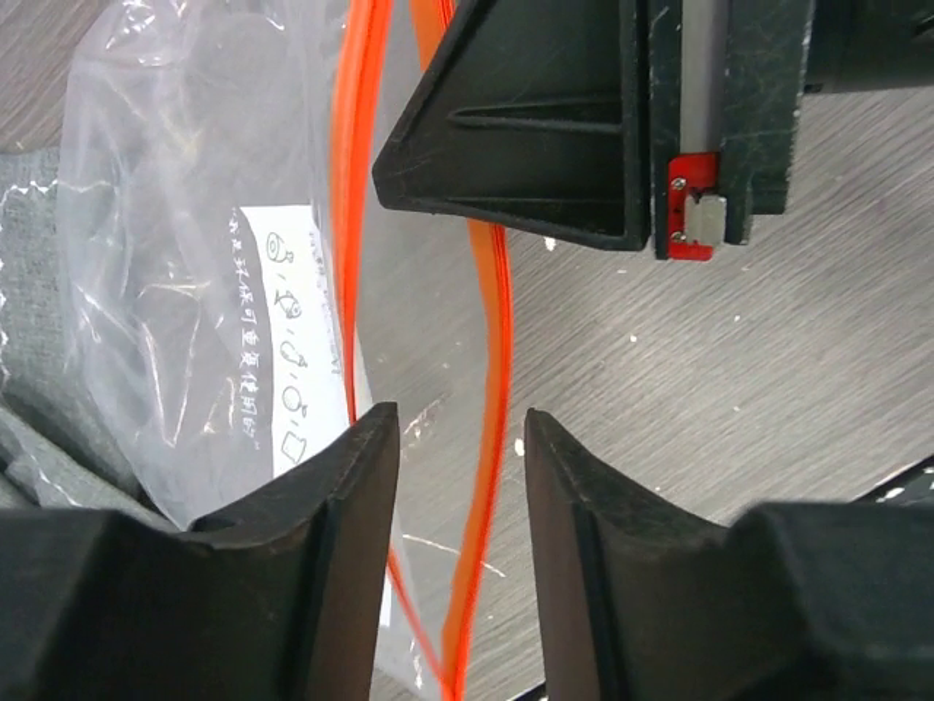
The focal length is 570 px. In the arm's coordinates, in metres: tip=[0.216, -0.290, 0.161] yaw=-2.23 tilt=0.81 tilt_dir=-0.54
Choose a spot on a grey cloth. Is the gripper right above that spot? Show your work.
Grey cloth: pixel (63, 459)
Where the gripper would land: (483, 383)
Error right in the image ≈ -0.227 m
Error up in the image ≈ -0.053 m
Image right, in the arm's axes = (cos(yaw), sin(yaw)) = (cos(-2.23), sin(-2.23)) = (-0.612, -0.790)
Image up, in the arm's axes = (-sin(yaw), cos(yaw)) = (0.790, -0.612)
Move = error right × image right + error up × image up = -0.227 × (-0.612, -0.790) + (-0.053) × (0.790, -0.612) = (0.097, 0.212) m
Target = tip + move = (0.216, -0.290) + (0.097, 0.212) = (0.313, -0.078) m
Distance to move = √(0.097² + 0.212²) = 0.233 m
Lined up (within 0.02 m)? 0.233 ≥ 0.02, so no
